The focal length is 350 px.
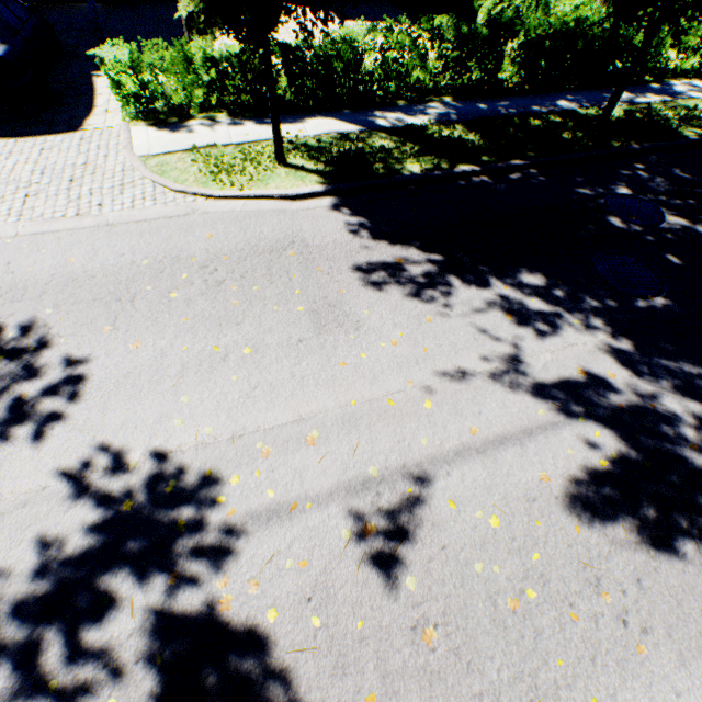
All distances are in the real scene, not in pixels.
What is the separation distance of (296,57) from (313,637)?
33.6 ft

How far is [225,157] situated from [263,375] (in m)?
5.27

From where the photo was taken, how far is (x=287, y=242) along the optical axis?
5.93 meters

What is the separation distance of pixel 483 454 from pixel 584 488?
3.63 ft

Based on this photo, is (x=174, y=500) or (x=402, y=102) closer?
(x=174, y=500)

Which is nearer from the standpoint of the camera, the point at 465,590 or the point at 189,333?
the point at 465,590

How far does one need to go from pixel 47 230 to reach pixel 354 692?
7.50 metres

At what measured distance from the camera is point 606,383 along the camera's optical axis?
4.65 metres

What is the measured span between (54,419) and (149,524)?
1774 mm

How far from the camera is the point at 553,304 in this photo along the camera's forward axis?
17.8ft

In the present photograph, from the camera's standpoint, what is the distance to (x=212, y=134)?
7.69 m

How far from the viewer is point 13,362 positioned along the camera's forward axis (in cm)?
440

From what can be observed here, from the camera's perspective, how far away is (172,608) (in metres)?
3.12

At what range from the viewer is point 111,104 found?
8461 mm

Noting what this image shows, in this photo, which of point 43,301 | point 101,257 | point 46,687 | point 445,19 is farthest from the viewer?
point 445,19

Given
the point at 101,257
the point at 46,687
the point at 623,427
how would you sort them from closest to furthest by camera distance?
the point at 46,687
the point at 623,427
the point at 101,257

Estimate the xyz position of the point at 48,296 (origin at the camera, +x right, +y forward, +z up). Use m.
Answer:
(-4.32, 5.02, 0.78)

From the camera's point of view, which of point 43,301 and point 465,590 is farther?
point 43,301

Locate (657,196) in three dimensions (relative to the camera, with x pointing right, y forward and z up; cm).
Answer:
(639, 732, 321)

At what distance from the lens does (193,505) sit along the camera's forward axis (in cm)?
359

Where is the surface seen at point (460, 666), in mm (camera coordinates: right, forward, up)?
(932, 2996, -2692)

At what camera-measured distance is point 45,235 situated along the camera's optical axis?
5707 mm

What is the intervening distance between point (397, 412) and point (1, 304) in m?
5.65
